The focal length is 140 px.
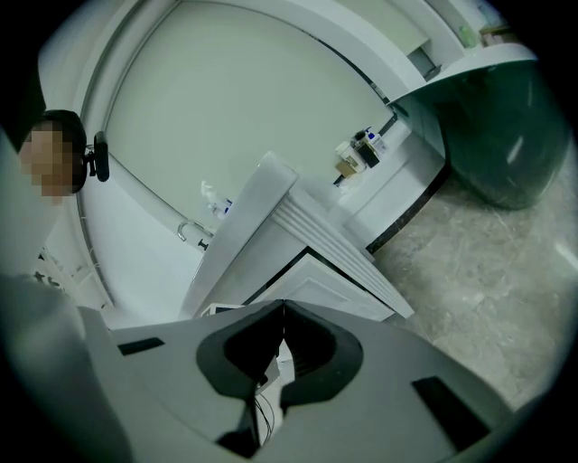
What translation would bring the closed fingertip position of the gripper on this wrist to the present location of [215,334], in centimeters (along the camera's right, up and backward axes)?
(-2.8, 0.3, 5.3)

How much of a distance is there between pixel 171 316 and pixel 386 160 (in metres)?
2.292

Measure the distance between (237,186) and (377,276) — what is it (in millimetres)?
853

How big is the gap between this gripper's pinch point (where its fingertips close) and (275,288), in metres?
0.174

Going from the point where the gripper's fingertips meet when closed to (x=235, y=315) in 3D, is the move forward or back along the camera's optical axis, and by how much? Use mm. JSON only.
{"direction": "back", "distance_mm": 30}

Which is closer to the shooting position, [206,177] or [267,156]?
[267,156]

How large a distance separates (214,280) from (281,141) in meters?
0.777

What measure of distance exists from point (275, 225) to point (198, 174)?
34.16 inches

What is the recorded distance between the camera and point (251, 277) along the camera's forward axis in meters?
0.280

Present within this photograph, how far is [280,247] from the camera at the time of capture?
24.4cm

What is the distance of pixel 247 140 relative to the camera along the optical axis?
2.257 feet

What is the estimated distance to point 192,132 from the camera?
632 millimetres

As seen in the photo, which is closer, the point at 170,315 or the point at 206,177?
the point at 206,177

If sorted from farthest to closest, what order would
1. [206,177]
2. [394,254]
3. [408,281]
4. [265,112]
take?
[206,177] > [394,254] > [265,112] > [408,281]

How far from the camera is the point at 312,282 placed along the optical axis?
26.2cm

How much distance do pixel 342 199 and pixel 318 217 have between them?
561mm

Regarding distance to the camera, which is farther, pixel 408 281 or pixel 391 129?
pixel 391 129

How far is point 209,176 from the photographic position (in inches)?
30.56

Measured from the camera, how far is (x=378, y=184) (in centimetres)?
61.9

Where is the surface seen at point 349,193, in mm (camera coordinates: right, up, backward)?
(329, 204, -668)

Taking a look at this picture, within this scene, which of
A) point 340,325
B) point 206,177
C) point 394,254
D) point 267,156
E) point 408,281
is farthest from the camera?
point 206,177

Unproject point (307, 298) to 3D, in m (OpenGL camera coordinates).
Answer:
(0.045, -0.150, -0.290)

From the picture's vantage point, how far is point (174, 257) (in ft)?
2.732

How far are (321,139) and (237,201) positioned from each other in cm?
77.3

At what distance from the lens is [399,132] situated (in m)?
0.541

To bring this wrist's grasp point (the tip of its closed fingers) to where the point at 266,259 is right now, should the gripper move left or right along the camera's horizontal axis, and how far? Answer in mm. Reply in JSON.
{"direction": "left", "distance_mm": 33}

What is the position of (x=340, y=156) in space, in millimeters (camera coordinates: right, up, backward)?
(318, 459, -735)
